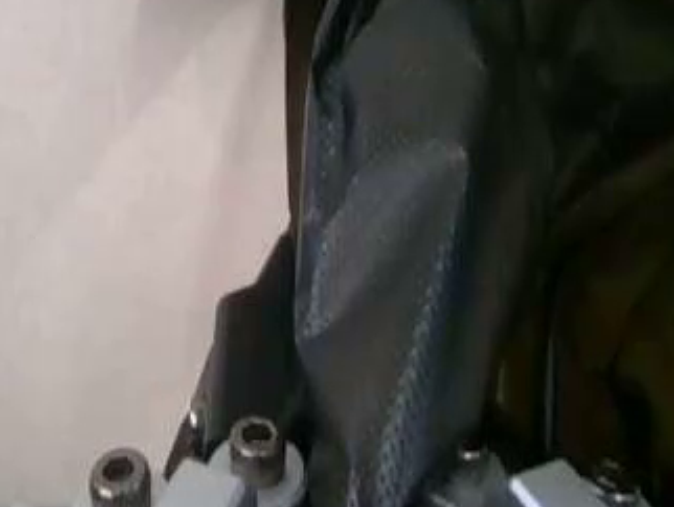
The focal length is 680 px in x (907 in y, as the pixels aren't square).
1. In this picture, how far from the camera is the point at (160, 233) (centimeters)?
41.2cm, roughly.
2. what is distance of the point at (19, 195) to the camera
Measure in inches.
It's 14.5in away.
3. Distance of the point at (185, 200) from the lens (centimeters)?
Around 40.7cm.
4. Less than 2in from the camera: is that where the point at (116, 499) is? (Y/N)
N
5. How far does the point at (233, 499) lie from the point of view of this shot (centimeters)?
Its depth is about 8.2cm.
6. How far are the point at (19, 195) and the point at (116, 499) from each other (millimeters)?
They're about 323mm apart.
